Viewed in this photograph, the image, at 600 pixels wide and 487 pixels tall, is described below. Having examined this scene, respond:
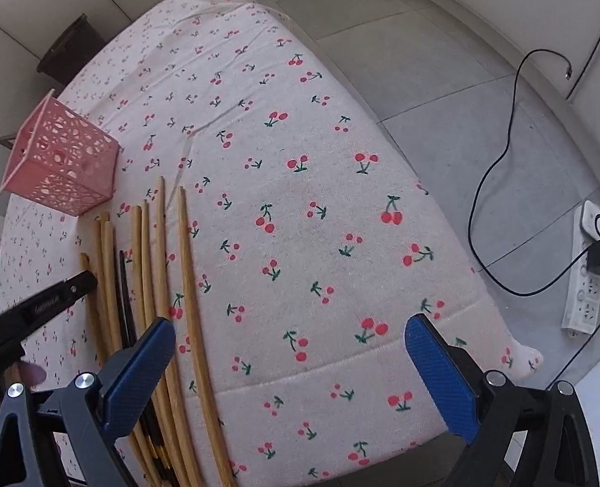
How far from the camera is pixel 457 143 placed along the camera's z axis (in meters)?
0.41

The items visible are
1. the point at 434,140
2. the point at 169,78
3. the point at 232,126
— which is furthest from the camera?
the point at 434,140

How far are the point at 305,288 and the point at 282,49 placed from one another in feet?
0.67

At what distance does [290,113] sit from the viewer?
0.19 metres

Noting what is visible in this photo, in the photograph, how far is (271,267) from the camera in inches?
6.56

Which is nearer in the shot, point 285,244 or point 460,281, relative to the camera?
point 460,281

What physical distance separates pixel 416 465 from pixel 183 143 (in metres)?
0.53

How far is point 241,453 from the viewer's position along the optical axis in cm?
14.3

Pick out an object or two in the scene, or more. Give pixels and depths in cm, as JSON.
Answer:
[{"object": "holder", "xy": [62, 166], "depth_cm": 16.8}]

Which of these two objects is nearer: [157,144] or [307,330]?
[307,330]

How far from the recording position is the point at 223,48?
23.4 cm

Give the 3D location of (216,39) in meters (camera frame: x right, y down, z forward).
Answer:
(-0.088, -0.221, 0.243)

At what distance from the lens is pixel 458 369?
72mm

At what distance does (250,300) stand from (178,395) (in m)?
0.09

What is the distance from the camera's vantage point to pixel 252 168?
0.19 m

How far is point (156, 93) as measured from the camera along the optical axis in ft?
0.80

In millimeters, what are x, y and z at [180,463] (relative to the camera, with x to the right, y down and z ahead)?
(-83, 156, 145)

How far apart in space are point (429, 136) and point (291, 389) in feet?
1.45
